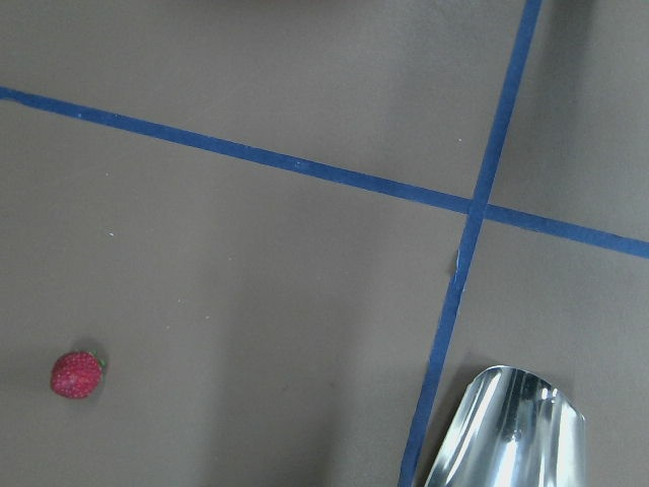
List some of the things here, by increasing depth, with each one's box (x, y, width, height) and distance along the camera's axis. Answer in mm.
shiny metal cup: [426, 366, 160, 121]; 286 mm
red strawberry: [51, 351, 52, 48]; 307 mm

